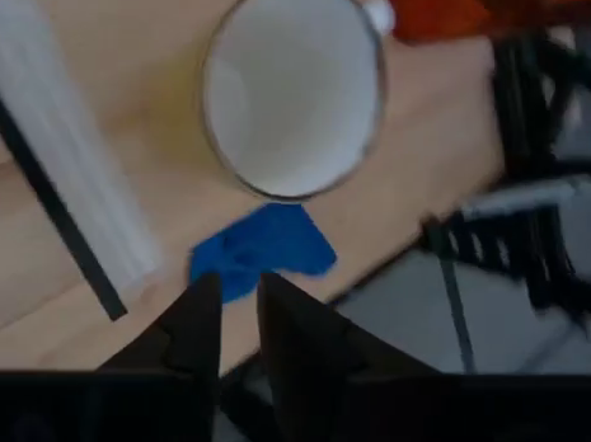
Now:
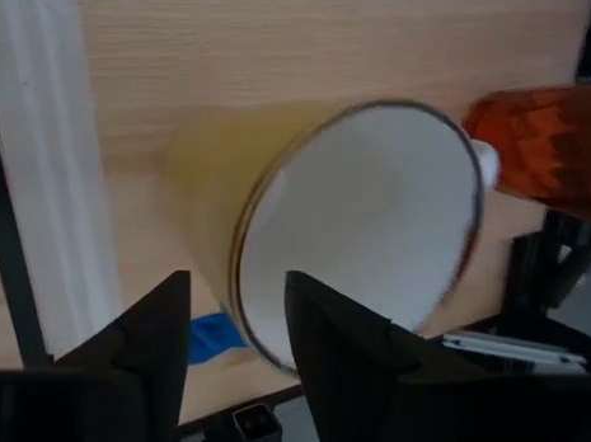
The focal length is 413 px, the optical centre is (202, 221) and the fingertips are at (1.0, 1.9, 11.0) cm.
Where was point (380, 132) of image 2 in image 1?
[276, 10]
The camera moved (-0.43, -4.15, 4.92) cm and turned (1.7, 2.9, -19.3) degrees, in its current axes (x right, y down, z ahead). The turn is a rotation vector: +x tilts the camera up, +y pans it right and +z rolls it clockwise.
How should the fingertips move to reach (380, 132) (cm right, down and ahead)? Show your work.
Match in image 1: (276, 10)
Lens distortion: small
Corrected for the turn = (276, 10) rotated by (-1.7, -2.9, 19.3) degrees = (316, 59)
Shift in y = 59 - 132 = -73 px
Pixels from centre = 59 - 221 = -162 px
Depth = (focal length · move down - pixels from centre · move ahead) / shift = (413 · (-4.15) - (-162) · 4.92) / (-73) = (-1713.95 - (-797.04)) / (-73) = -916.91 / (-73) = 12.6 cm
Right of the camera = (x - centre x) · depth / focal length = (380 - 202) · 12.6 / 413 = 5.4 cm
Down from the camera = (y - centre y) · depth / focal length = (132 - 221) · 12.6 / 413 = -2.7 cm
From the fingertips = (right, down, depth) - fingertips = (5.4, -2.7, 12.6) - (1.0, 1.9, 11.0) = (4.4, -4.6, 1.6) cm
Would the fingertips close on that exact spot? no
